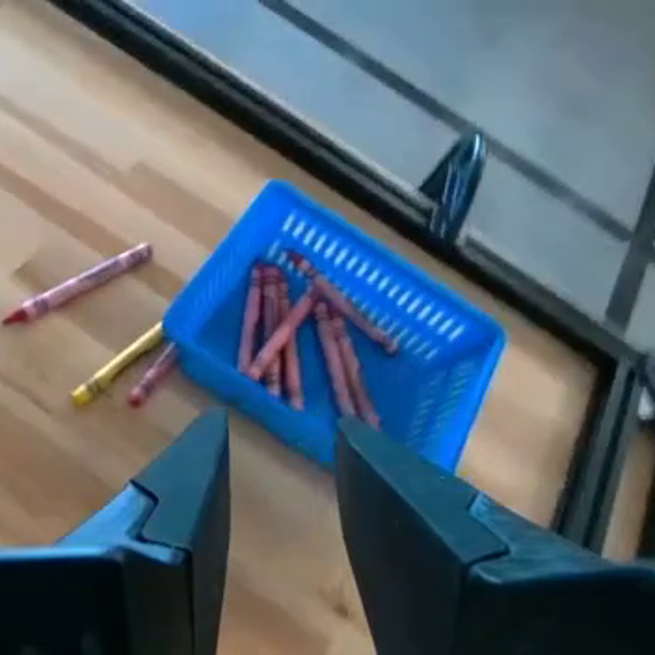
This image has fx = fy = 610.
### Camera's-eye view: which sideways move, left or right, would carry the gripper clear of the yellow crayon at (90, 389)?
Right.

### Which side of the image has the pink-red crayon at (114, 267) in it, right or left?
Left.

